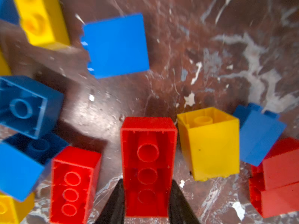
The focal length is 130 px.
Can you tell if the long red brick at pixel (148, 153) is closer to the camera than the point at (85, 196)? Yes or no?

Yes.

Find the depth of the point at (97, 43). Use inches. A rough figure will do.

Somewhere near 3 in.

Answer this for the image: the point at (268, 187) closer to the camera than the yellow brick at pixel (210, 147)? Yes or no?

No.

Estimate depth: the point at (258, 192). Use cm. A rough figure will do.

Depth: 12 cm.

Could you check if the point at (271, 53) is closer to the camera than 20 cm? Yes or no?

Yes.

